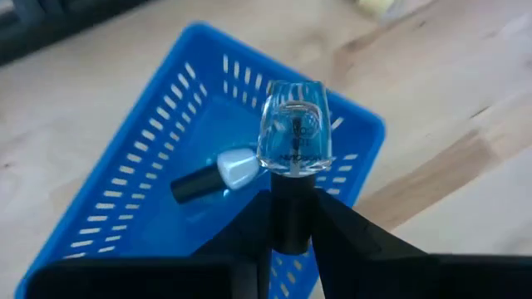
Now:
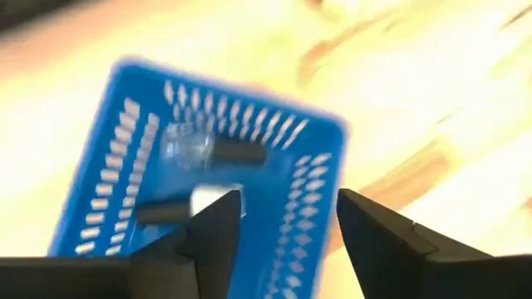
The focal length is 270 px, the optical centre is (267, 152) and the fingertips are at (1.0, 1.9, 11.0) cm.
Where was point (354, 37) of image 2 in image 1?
[389, 32]
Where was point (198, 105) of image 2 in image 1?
[249, 83]
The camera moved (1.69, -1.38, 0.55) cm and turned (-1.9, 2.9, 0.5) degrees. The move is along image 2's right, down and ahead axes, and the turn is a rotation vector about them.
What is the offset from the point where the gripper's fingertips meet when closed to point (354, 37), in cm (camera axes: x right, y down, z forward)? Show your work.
Match in image 1: (389, 32)
Lens distortion: small
With the camera's turn undone = (389, 32) rotated by (1.9, -2.9, -0.5) degrees = (374, 23)
Disparity in x = 374 − 354 = 20 px
Pixels from centre = 374 − 267 = 107 px
Depth = (focal length × move right − pixels from centre × move ahead) ÷ disparity = (270 × 1.69 − 107 × 0.55) ÷ 20 = (456.3 − 58.85) ÷ 20 = 397.45 ÷ 20 = 19.9 cm
Right of the camera = (x − centre x) × depth ÷ focal length = (354 − 267) × 19.9 ÷ 270 = 6.4 cm
Down from the camera = (y − centre y) × depth ÷ focal length = (37 − 152) × 19.9 ÷ 270 = -8.5 cm
Offset = (right, down, depth) − fingertips = (6.4, -8.5, 19.9) − (1.0, 1.9, 11.0) = (5.4, -10.4, 8.9) cm
Between the fingers? no
